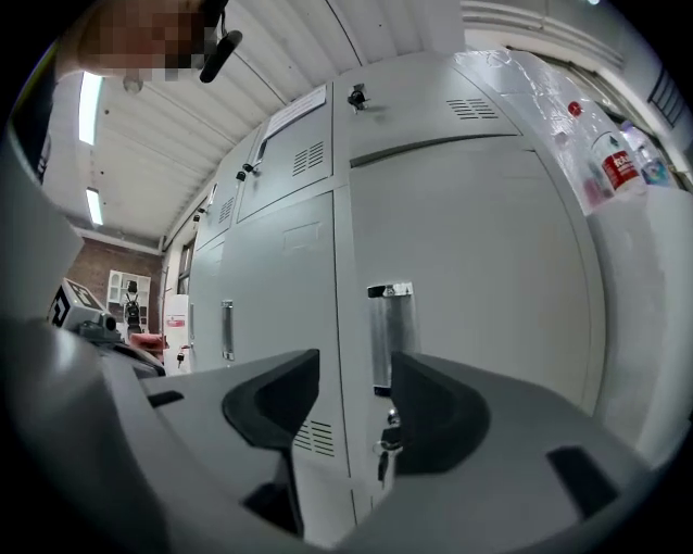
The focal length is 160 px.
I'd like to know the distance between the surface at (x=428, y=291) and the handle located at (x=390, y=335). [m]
approx. 0.057m
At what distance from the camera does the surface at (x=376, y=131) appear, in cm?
approx. 19.7cm
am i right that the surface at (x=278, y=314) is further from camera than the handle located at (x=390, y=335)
yes
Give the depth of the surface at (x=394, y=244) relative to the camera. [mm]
approx. 169mm
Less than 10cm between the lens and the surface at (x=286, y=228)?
no
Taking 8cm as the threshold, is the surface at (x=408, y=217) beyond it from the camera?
yes
